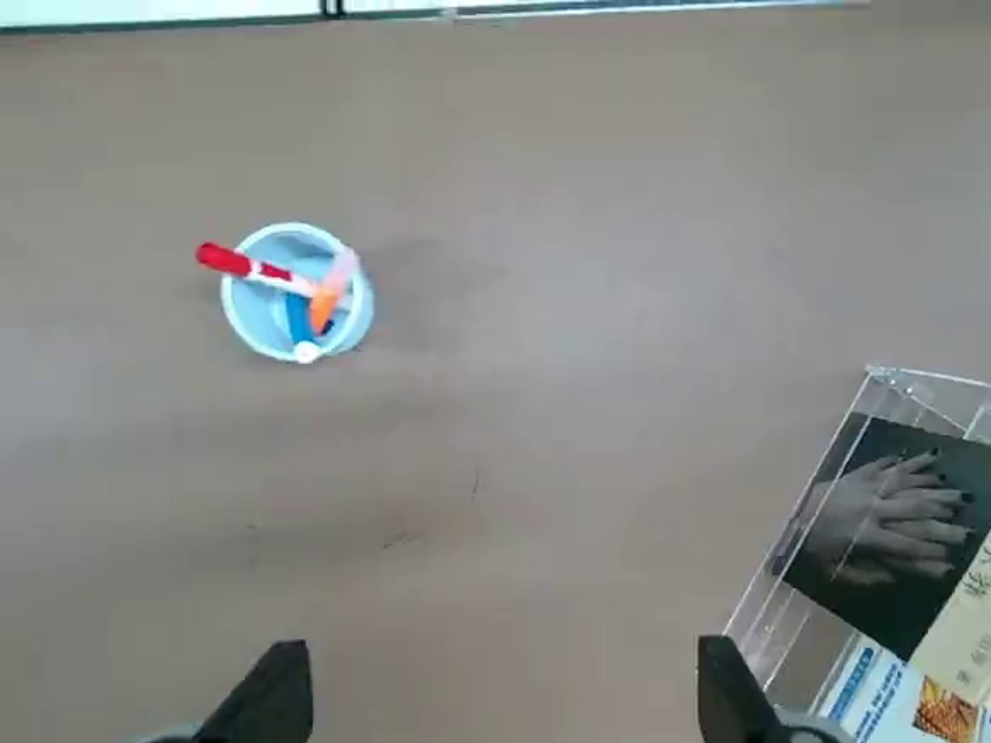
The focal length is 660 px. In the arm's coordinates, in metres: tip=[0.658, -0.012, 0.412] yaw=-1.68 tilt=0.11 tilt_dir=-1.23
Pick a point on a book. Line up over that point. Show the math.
Book: at (911, 541)
Where the gripper would land: (488, 444)
Offset right in the picture ≈ 0.310 m
Offset up in the picture ≈ -0.066 m
Picture right, in the arm's axes = (cos(yaw), sin(yaw)) = (cos(-1.68), sin(-1.68)) = (-0.109, -0.994)
Picture up, in the arm's axes = (-sin(yaw), cos(yaw)) = (0.994, -0.109)
Move = offset right * picture right + offset up * picture up = 0.310 * (-0.109, -0.994) + (-0.066) * (0.994, -0.109) = (-0.099, -0.301) m
Target = tip + move = (0.658, -0.012) + (-0.099, -0.301) = (0.559, -0.313) m
Distance to move = sqrt((-0.099)^2 + (-0.301)^2) = 0.317 m
Lined up to begin with (within 0.02 m)? 0.317 >= 0.02, so no
